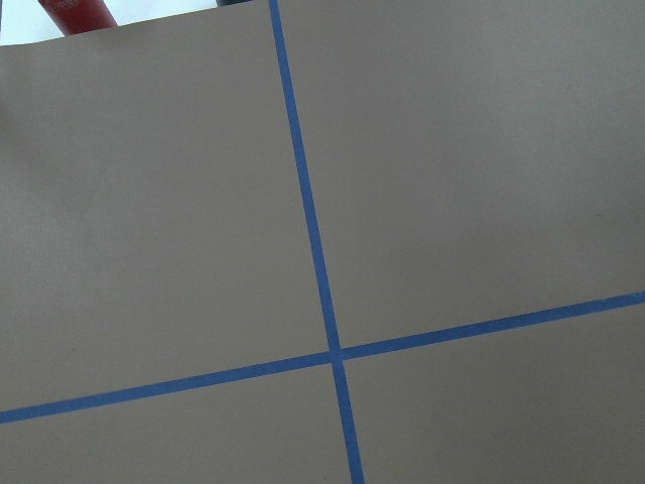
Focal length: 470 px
Question: How much distance separates the camera from the spot at pixel 142,254? Measure in inches. Number only.
Answer: 17.9

Question: Say whether the spot at pixel 605,359 is located less than 26 inches from the camera that shot this.
Answer: yep

Question: Which is farther out, the spot at pixel 464,42 or the spot at pixel 439,350?
Answer: spot at pixel 464,42

Question: Depth of the spot at pixel 186,87 from the viewer? Measure in inches. Number only.
Answer: 20.2

